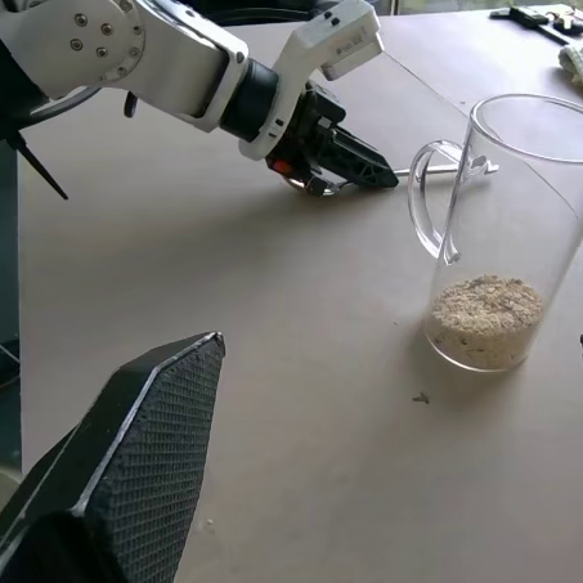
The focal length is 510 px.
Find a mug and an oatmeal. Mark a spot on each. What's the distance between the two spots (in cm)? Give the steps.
Mug: pixel (515, 232), depth ≈ 21.6 cm
Oatmeal: pixel (485, 306), depth ≈ 25.1 cm
Difference across the image ≈ 3.2 cm
Depth difference = 25.1 - 21.6 = 3.5 cm
Total distance = √(difference across the image² + depth difference²) = √(3.2² + 3.5²) = 4.7 cm
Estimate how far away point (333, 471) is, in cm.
23.0
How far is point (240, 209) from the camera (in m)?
0.362
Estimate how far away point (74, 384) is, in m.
0.253
